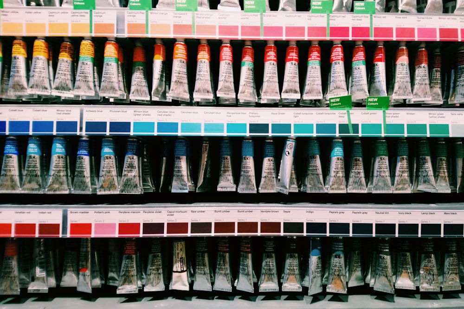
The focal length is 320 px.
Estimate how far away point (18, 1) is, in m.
0.382
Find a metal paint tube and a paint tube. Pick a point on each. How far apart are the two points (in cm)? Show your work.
Metal paint tube: at (180, 73), depth ~ 37.8 cm
Paint tube: at (203, 76), depth ~ 37.9 cm
Offset across the image ~ 2.8 cm
Depth offset = 37.9 - 37.8 = 0.1 cm
Distance = sqrt(offset across the image**2 + depth offset**2) = sqrt(2.8**2 + 0.1**2) = 2.8 cm
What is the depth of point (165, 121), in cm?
36.5
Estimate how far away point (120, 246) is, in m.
0.390
